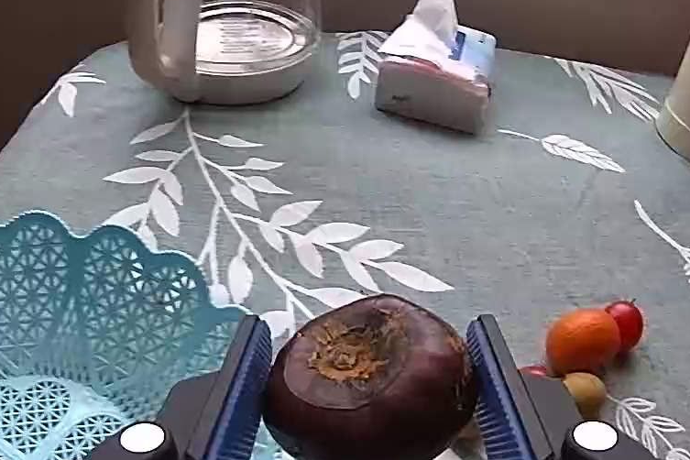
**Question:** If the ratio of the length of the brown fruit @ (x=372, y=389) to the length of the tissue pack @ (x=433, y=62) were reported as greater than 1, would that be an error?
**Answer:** yes

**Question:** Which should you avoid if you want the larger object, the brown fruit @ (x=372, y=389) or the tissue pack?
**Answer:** the brown fruit

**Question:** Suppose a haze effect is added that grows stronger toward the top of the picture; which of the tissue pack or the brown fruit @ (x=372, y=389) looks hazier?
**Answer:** the tissue pack

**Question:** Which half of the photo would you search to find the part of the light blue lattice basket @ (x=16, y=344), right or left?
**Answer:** left

